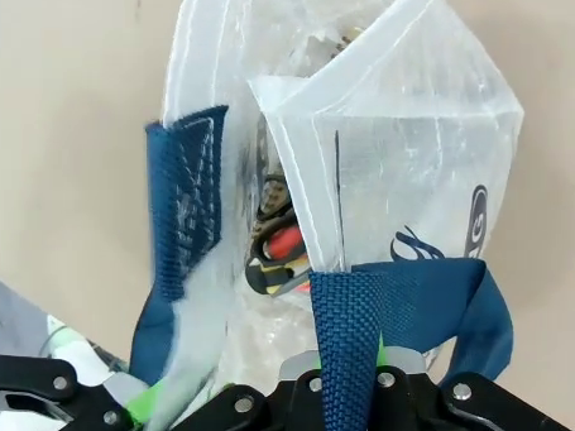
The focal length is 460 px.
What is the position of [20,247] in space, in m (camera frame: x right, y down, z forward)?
(-0.373, 0.043, 0.572)

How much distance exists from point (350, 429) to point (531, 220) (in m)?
0.291

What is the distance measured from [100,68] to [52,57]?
0.273ft

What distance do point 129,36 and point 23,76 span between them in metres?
0.184

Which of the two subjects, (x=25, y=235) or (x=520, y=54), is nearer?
(x=520, y=54)

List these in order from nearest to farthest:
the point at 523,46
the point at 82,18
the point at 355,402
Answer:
the point at 355,402 → the point at 523,46 → the point at 82,18

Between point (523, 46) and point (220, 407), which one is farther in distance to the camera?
point (523, 46)

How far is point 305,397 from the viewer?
10.0 cm

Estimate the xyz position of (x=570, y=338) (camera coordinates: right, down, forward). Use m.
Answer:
(0.237, 0.102, 0.328)

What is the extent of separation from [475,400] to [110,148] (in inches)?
17.64

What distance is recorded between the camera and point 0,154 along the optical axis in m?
0.542

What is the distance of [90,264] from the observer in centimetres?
51.9

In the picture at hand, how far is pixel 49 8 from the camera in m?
0.446

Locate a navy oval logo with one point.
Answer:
(478,224)

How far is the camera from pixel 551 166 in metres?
0.303

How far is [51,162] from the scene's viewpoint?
0.502 m

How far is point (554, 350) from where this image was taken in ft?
1.102

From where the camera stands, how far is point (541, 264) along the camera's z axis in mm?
325
